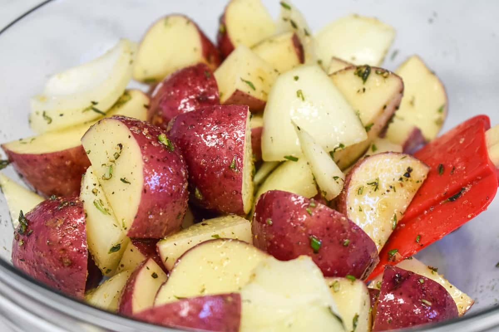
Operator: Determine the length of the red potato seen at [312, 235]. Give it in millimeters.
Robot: Roughly 48 millimeters
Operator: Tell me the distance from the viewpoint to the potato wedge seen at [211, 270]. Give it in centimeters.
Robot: Roughly 24.6 centimeters
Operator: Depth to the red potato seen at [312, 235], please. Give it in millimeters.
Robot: Roughly 255 millimeters
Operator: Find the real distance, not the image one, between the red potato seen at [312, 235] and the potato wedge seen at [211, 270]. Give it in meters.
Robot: Roughly 0.038 meters
